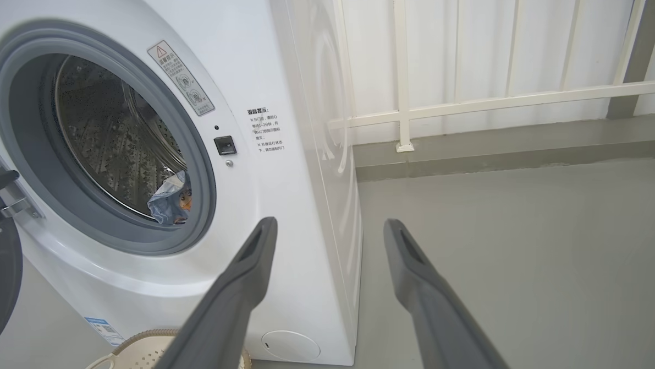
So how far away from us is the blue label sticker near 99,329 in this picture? 569 mm
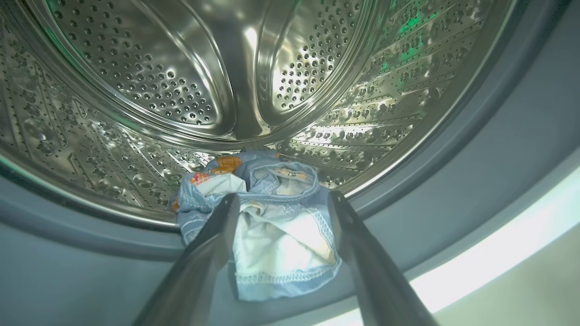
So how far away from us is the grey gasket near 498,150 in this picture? 141 mm
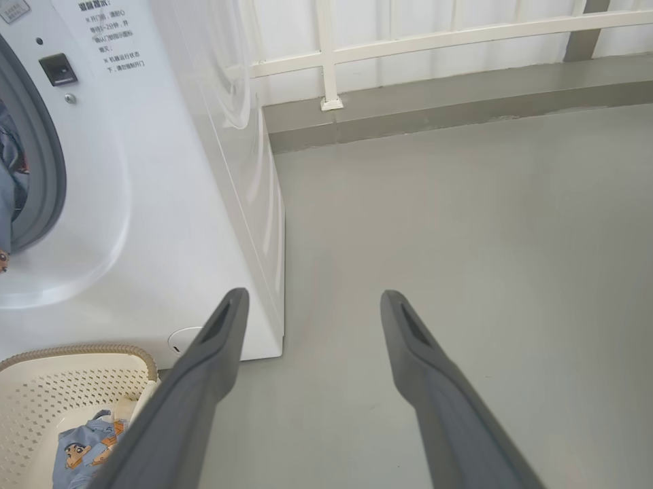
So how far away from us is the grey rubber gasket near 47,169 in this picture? 292 mm
